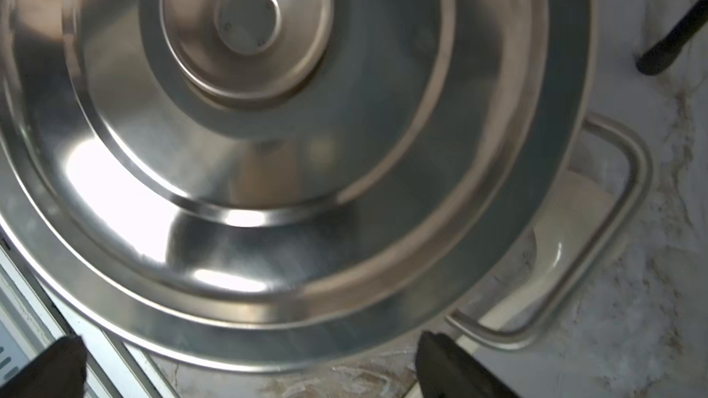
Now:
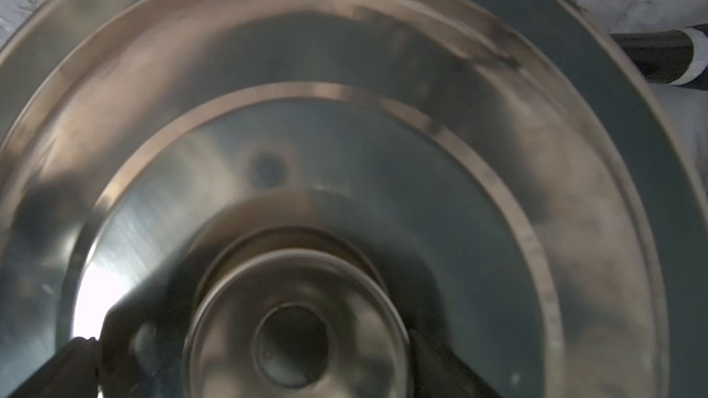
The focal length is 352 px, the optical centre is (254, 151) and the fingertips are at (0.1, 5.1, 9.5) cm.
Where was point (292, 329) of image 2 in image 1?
[248, 12]
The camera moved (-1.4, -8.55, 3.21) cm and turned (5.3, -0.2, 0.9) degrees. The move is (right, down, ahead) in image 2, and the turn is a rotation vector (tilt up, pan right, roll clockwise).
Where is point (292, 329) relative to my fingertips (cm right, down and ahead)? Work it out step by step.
Same point in image 1: (248, 12)
Lens distortion: small, but non-square pixels can throw off triangulation
Depth ≈ 9.5 cm
Right of the camera ≈ 1.0 cm
Down from the camera ≈ 4.5 cm
Offset = (right, down, depth) - fingertips = (1.0, 4.5, 9.5) - (0.1, 5.1, 9.5) = (0.9, -0.6, 0.0) cm
Would the fingertips close on that exact spot? yes
